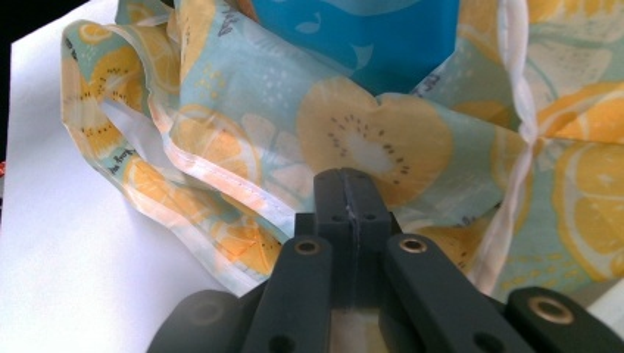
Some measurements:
Operator: How far is point (x=22, y=59) from where the picture was taken, in centimetres?
Robot: 30.7 cm
Operator: From where the camera sits, does point (x=508, y=277) lie nearer than point (x=134, y=214)? Yes or no?
Robot: yes
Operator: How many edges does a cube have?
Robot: A cube has 12 edges.
Operator: how much farther is point (x=90, y=309) compared to point (x=461, y=225)
Measure in centimetres.
Robot: 4.9 cm
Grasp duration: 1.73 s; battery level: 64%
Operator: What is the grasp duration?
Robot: The grasp duration is 1.73 s.
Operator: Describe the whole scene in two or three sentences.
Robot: A crumpled piece of pale blue-green fabric with a yellow and orange fruit pattern lies on a white surface. A black gripper reaches in from the bottom of the view, with its fingers close together over the fabric. Part of a bright blue item with pale markings can be seen at the top.
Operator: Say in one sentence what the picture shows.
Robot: A black gripper is positioned over crumpled fabric printed with fruit slices, with a bright blue item behind it.
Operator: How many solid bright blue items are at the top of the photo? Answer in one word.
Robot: One
Operator: In terms of depth, which comes first from the camera: the cloth bag at (x=368, y=140) or point (x=81, y=271)?
Robot: the cloth bag at (x=368, y=140)
